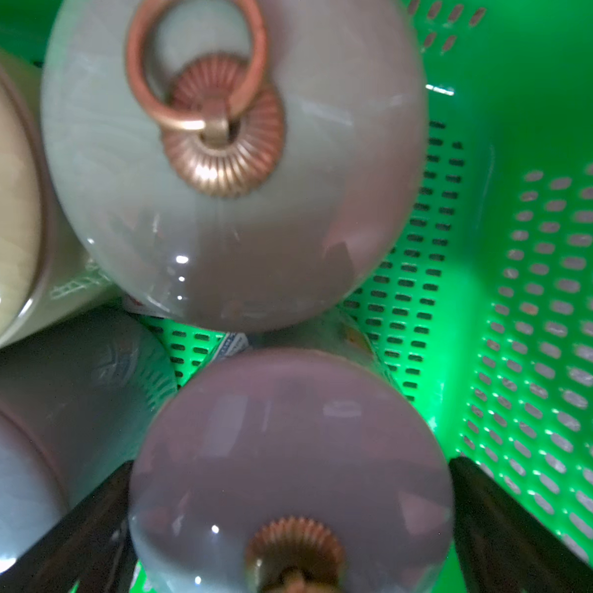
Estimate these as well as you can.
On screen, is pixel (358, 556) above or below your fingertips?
below
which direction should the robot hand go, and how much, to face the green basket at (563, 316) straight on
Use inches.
3.6 to the right, 1.2 up
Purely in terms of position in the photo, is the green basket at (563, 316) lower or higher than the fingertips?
higher
